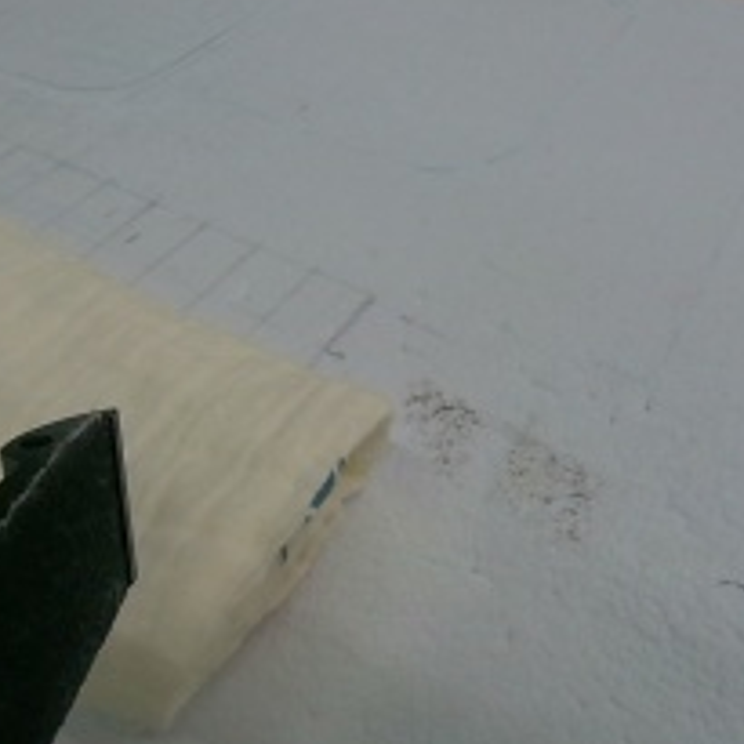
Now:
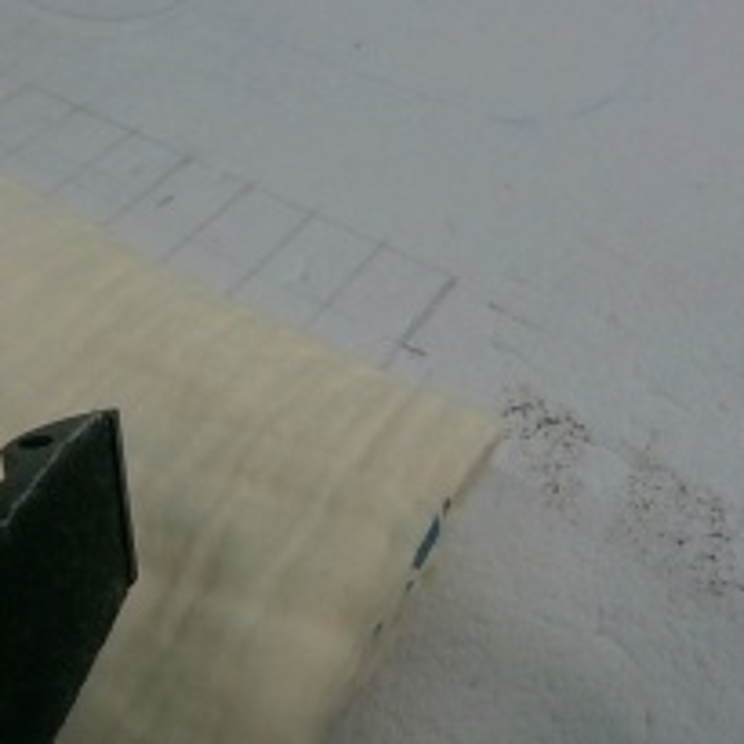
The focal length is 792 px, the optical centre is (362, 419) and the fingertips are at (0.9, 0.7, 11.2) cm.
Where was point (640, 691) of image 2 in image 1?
[505, 614]
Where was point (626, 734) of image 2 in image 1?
[490, 647]
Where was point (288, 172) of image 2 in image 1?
[237, 213]
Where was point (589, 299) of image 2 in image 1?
[486, 312]
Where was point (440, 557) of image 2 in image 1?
[343, 509]
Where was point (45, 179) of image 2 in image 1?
[33, 221]
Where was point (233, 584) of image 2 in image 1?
[174, 518]
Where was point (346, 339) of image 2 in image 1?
[279, 346]
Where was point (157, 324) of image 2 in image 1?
[123, 333]
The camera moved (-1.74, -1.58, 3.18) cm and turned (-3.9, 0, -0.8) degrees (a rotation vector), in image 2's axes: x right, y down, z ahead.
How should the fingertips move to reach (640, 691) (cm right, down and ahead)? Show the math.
In image 1: (505, 614)
Lens distortion: small
Without the rotation = (505, 614) rotated by (3.9, 0, 0.8) degrees = (501, 560)
Shift in x = 501 - 640 = -139 px
Pixels from centre = 501 - 362 = 139 px
Depth = (focal length × move right - pixels from centre × move ahead) / shift = (792 × (-1.74) - 139 × 3.18) / (-139) = (-1378.08 - 442.02) / (-139) = -1820.1 / (-139) = 13.1 cm
Right of the camera = (x - centre x) × depth / focal length = (640 - 362) × 13.1 / 792 = 4.6 cm
Down from the camera = (y - centre y) × depth / focal length = (691 - 419) × 13.1 / 792 = 4.5 cm
Offset = (right, down, depth) - fingertips = (4.6, 4.5, 13.1) - (0.9, 0.7, 11.2) = (3.7, 3.8, 1.9) cm
Is that point where the fingertips would close? no
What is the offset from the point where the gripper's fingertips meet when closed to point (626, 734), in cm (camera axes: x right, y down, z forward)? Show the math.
In image 1: (490, 647)
Lens distortion: small
Without the rotation = (490, 647) rotated by (3.9, 0, 0.8) degrees = (485, 591)
Shift in y = 591 - 734 = -143 px
Pixels from centre = 591 - 419 = 172 px
Depth = (focal length × move down - pixels from centre × move ahead) / shift = (792 × (-1.58) - 172 × 3.18) / (-143) = (-1251.36 - 546.96) / (-143) = -1798.32 / (-143) = 12.6 cm
Right of the camera = (x - centre x) × depth / focal length = (626 - 362) × 12.6 / 792 = 4.2 cm
Down from the camera = (y - centre y) × depth / focal length = (734 - 419) × 12.6 / 792 = 5.0 cm
Offset = (right, down, depth) - fingertips = (4.2, 5.0, 12.6) - (0.9, 0.7, 11.2) = (3.3, 4.3, 1.4) cm
Is that point where the fingertips would close? no
